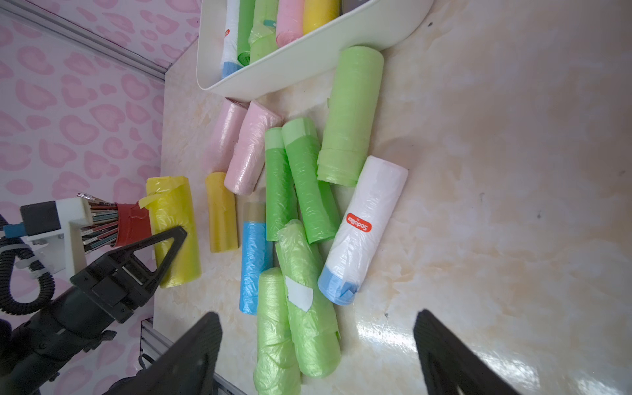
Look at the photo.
Needed: the hand-frame displacement taking the fingertips to the pink roll located at [262, 119]. Use a full sentence.
Relative to the gripper's fingertips, the pink roll located at [262, 119] is positioned 7.7 cm to the left, 3.9 cm up and 27.2 cm forward.

how far is the yellow roll located at [222, 213] away from the gripper tips
Use a full sentence.
The distance separating the yellow roll located at [222, 213] from the fingertips is 31.8 cm.

